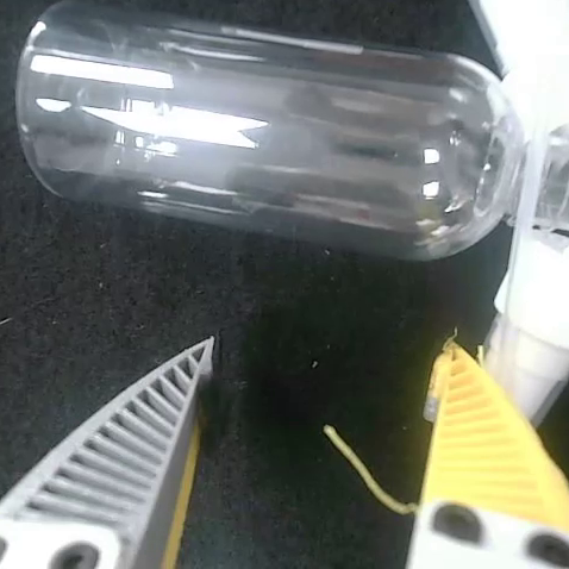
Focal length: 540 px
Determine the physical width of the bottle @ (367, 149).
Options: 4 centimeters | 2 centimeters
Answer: 4 centimeters
